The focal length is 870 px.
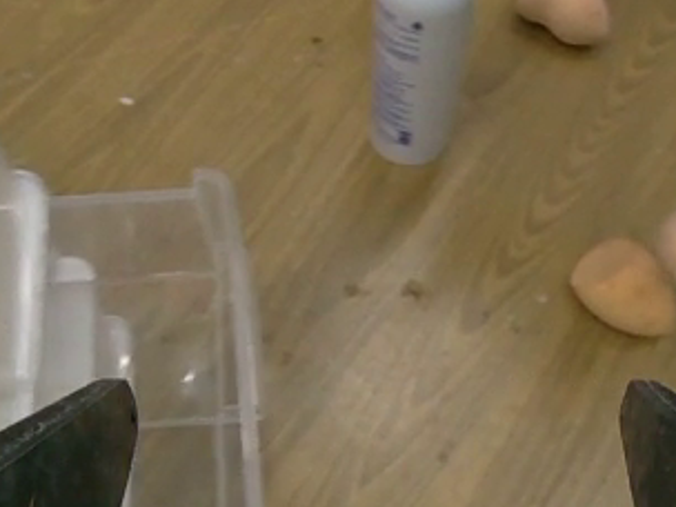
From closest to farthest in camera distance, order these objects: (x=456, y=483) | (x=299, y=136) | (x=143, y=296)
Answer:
(x=456, y=483) < (x=143, y=296) < (x=299, y=136)

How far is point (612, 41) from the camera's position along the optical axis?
0.503 metres

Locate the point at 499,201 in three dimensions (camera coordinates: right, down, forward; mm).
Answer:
(86, -27, 456)

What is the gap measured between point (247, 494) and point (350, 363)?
7.7cm

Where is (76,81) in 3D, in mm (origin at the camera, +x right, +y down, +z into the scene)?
(-141, -93, 490)

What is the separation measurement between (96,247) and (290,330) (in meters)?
0.106

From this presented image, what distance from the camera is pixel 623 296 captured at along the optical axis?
0.395 metres

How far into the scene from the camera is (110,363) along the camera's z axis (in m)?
0.414

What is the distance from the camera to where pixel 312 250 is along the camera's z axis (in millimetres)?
444

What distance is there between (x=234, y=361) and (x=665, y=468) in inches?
12.25

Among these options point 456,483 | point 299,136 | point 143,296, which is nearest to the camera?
point 456,483

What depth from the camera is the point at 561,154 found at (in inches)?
18.46

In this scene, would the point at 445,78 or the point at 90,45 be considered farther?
the point at 90,45

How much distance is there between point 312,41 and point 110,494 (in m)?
0.396

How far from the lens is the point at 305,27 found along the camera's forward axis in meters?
0.506

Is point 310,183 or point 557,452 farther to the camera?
point 310,183

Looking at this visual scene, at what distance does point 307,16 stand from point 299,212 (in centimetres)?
12.8

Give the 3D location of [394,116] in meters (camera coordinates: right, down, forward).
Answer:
(0.029, -0.067, 0.430)

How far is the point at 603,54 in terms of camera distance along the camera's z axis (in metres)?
0.499

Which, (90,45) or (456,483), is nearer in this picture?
(456,483)

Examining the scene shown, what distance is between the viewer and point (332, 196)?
0.458m

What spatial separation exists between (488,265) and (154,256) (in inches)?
6.59

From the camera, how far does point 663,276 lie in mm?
401
